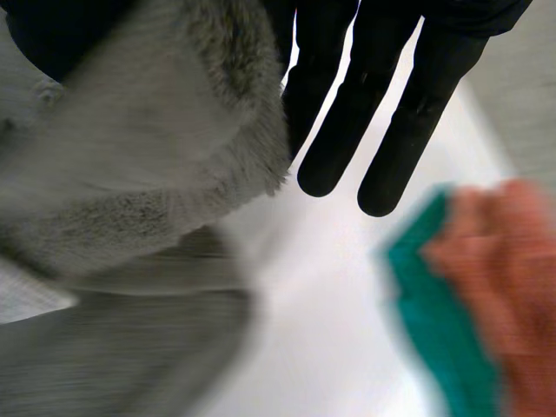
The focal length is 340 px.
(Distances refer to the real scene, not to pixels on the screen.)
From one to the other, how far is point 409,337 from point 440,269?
0.221 feet

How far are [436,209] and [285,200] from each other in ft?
0.638

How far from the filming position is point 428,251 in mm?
264

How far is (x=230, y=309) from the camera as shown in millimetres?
210

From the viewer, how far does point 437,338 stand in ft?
0.901

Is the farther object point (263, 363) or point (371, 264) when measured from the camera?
point (371, 264)

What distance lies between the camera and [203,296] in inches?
7.95

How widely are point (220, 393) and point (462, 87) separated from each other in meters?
0.606

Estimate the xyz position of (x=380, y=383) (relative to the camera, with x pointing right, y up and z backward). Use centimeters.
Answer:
(8.3, -13.9, -26.5)

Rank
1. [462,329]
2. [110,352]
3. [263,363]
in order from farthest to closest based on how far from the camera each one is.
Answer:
1. [462,329]
2. [263,363]
3. [110,352]

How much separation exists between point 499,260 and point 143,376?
0.224m

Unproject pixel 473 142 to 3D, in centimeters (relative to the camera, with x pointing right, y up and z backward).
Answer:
(31.8, 10.0, -54.4)

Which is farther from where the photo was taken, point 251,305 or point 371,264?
point 371,264

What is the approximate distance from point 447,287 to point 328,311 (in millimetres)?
96

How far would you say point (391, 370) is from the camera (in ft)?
0.903

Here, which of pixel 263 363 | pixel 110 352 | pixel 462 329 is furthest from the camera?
pixel 462 329

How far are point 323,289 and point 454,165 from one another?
32.0 cm

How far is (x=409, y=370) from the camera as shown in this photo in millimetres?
288

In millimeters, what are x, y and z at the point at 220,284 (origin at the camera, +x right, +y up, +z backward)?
(-34, -49, -211)

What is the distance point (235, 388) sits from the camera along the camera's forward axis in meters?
0.198

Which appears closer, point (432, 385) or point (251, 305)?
point (251, 305)

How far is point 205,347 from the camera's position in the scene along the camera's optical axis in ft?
0.638

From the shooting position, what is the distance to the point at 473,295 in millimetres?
230
